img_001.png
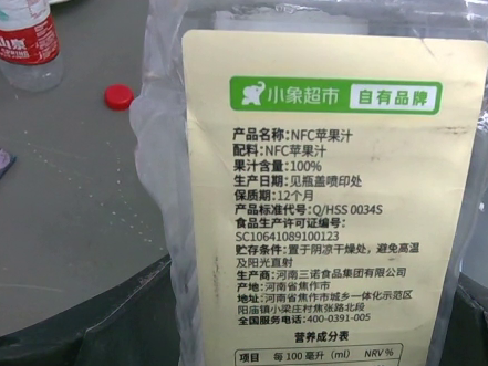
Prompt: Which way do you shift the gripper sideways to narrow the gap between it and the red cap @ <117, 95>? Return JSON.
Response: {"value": "left"}

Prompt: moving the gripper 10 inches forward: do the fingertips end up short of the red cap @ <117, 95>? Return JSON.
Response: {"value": true}

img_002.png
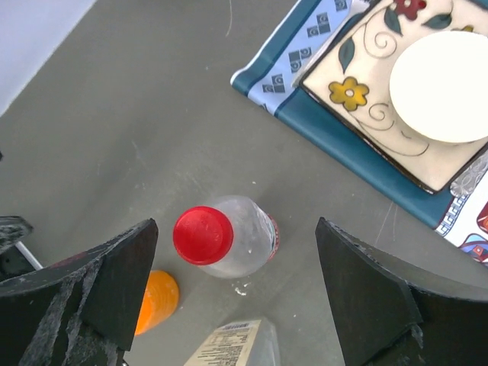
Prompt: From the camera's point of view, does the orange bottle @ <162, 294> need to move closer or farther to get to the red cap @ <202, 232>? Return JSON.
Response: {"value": "closer"}

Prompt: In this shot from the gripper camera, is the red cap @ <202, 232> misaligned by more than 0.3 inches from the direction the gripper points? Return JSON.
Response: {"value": true}

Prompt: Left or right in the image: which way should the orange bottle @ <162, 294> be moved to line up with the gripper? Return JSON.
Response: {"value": "right"}

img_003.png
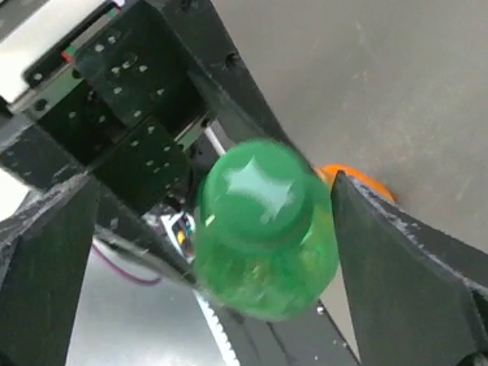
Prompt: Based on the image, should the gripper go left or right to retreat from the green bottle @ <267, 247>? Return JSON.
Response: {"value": "left"}

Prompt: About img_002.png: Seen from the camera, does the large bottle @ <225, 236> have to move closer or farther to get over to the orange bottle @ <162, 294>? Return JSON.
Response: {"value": "farther"}

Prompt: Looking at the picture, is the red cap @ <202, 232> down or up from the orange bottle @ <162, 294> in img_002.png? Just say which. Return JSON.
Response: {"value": "up"}

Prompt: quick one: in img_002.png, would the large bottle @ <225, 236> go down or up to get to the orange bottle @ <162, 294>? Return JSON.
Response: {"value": "down"}

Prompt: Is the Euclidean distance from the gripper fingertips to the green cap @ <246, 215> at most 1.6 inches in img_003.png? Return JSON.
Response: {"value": true}

